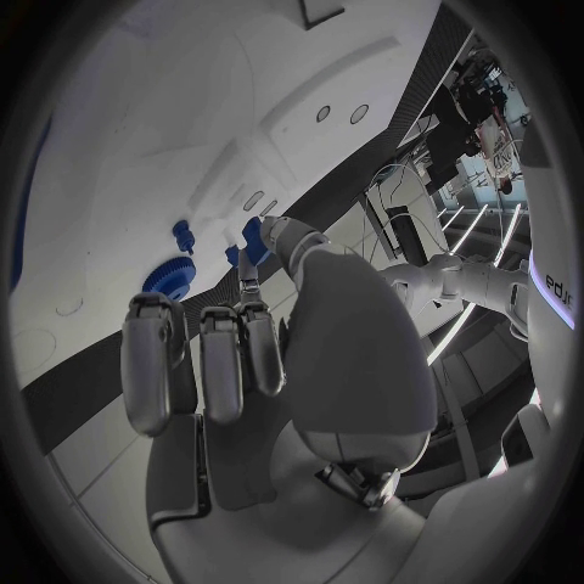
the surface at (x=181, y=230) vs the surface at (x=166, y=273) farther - the surface at (x=166, y=273)
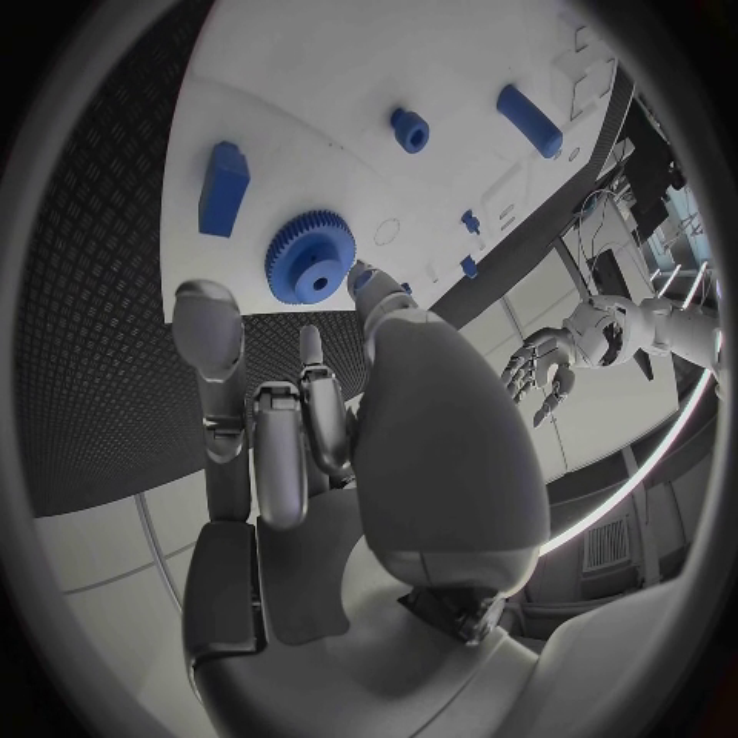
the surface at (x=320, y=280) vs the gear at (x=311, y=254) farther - the surface at (x=320, y=280)
